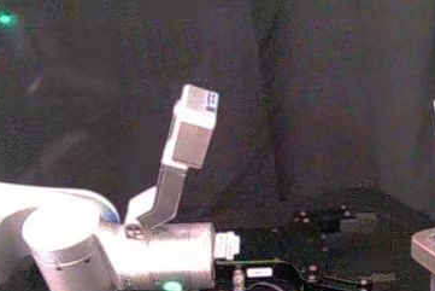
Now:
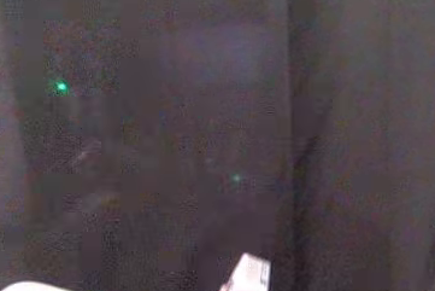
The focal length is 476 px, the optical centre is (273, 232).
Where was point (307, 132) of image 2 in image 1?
[269, 9]
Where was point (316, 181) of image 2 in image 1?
[286, 67]
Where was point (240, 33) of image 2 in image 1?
out of view
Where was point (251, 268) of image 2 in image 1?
[195, 95]
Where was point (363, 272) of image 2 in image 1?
[350, 166]
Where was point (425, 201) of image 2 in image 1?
[409, 77]
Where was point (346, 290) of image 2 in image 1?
[334, 188]
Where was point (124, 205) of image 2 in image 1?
[77, 117]
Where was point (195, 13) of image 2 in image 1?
out of view
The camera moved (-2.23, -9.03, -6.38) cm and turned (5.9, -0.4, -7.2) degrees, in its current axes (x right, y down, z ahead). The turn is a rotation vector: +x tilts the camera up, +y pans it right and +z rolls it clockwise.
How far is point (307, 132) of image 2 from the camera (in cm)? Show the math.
Match in image 1: (269, 9)
Lens distortion: small
Corrected for the turn = (269, 9) rotated by (-5.9, 0.4, 7.2) degrees = (296, 67)
Parallax in y = 67 - 132 = -65 px
Pixels from centre = 67 - 232 = -165 px
Depth = (focal length * move down - pixels from centre * move ahead) / parallax = (476 * (-9.03) - (-165) * (-6.38)) / (-65) = (-4298.28 - 1052.7) / (-65) = -5350.98 / (-65) = 82.3 cm
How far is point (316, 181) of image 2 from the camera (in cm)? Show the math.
Match in image 1: (286, 67)
Lens distortion: small
Corrected for the turn = (286, 67) rotated by (-5.9, 0.4, 7.2) degrees = (306, 123)
Parallax in y = 123 - 181 = -58 px
Pixels from centre = 123 - 232 = -109 px
Depth = (focal length * move down - pixels from centre * move ahead) / parallax = (476 * (-9.03) - (-109) * (-6.38)) / (-58) = (-4298.28 - 695.42) / (-58) = -4993.7 / (-58) = 86.1 cm
